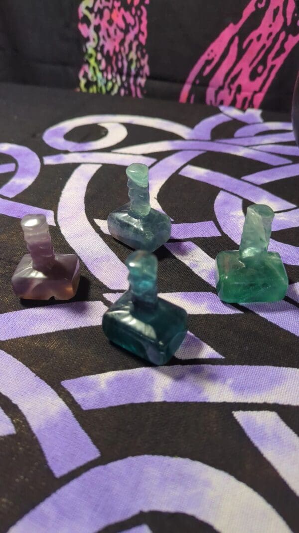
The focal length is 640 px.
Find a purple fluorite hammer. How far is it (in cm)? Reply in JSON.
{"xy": [44, 266], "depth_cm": 31.2}
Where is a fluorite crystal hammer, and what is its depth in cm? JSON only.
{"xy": [145, 315], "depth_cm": 28.4}
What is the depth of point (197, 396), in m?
0.281
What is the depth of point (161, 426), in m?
0.272
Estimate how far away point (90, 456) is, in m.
0.263
